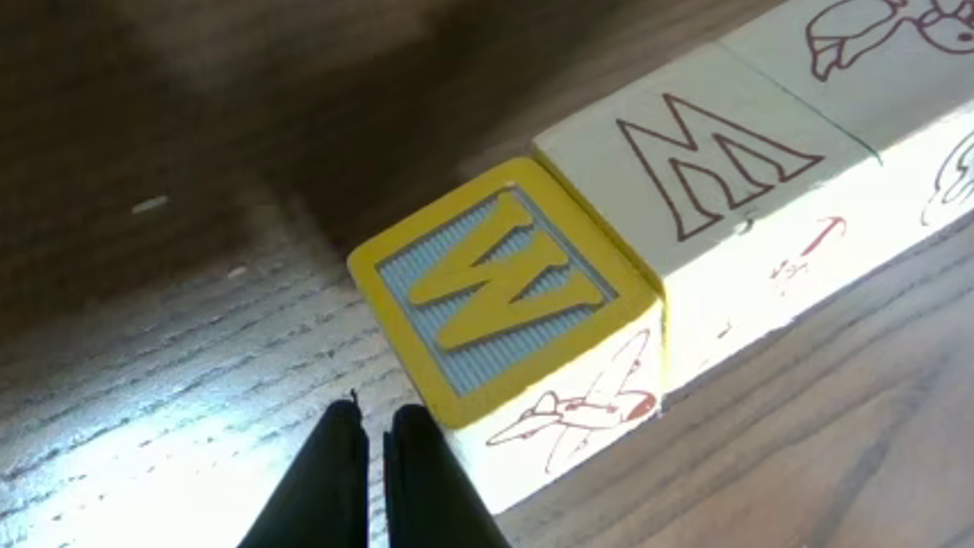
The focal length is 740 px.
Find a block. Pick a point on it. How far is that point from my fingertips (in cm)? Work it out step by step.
Where the fingertips would meet: at (372, 442), depth ~ 9.5 cm
Block: at (518, 311), depth ~ 8.7 cm
Forward = object depth - fingertip depth = 8.7 - 9.5 = -0.8 cm
Right of the fingertips ~ 1.7 cm
Down from the fingertips ~ -1.8 cm
Total distance = sqrt(forward**2 + right**2 + down**2) = sqrt((-0.8)**2 + 1.7**2 + (-1.8)**2) = 2.6 cm
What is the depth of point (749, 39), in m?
0.102
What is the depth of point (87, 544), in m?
0.115
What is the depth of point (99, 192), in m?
0.110
